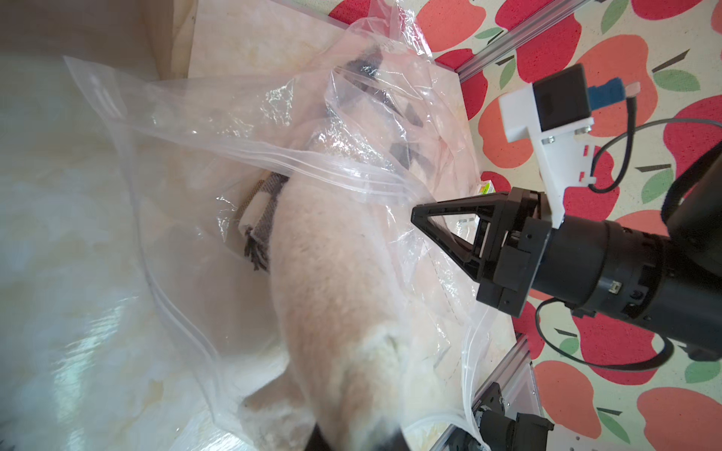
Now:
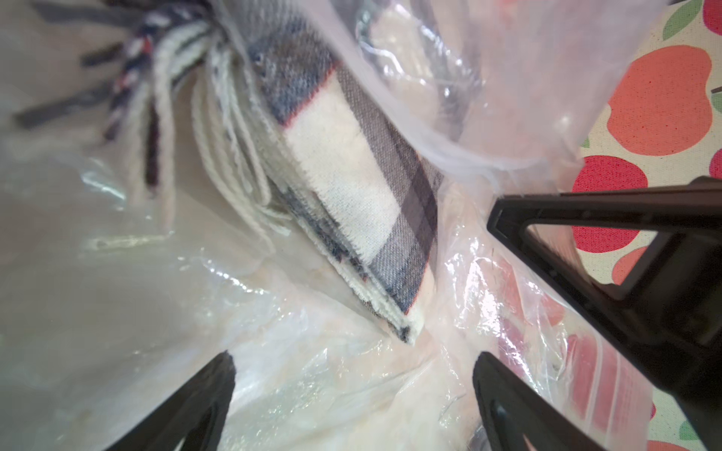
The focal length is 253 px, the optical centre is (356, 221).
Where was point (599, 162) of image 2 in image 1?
hidden
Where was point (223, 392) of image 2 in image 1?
moved
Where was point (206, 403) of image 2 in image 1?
on the gripper
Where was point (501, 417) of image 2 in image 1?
on the gripper
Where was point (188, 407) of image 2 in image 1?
on the gripper
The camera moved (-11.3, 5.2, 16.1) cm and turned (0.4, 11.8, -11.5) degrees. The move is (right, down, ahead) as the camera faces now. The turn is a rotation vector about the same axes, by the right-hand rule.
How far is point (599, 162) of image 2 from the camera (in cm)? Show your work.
Same point in image 1: hidden, so can't triangulate
Depth ≈ 52.1 cm
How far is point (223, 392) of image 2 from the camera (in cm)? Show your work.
Same point in image 1: it moved, so can't triangulate
Depth ≈ 8.7 cm
